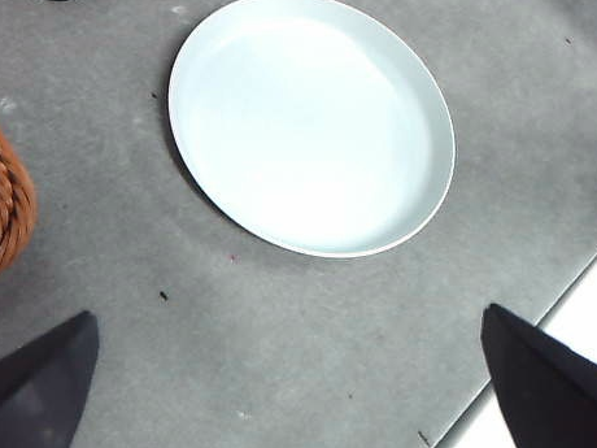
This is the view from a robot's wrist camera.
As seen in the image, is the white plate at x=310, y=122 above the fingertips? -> Yes.
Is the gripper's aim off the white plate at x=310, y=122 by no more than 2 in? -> Yes
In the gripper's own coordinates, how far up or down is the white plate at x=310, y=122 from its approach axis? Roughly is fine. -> You'd move 1 in down.
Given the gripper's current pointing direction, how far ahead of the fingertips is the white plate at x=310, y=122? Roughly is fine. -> That'd be 10 in.
